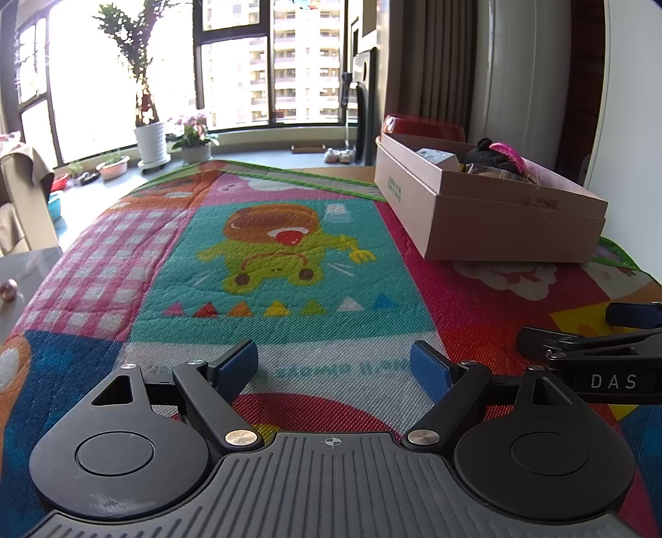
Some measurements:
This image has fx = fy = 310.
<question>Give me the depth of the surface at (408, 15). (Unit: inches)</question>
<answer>30.8 inches</answer>
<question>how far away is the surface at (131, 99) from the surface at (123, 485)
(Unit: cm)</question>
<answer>313.2 centimetres</answer>
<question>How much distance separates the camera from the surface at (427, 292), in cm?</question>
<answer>20.8 centimetres</answer>
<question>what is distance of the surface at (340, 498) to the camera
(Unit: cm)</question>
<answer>4.4 centimetres</answer>
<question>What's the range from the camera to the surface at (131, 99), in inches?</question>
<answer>80.9 inches</answer>
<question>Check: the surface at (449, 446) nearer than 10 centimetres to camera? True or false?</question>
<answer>true</answer>
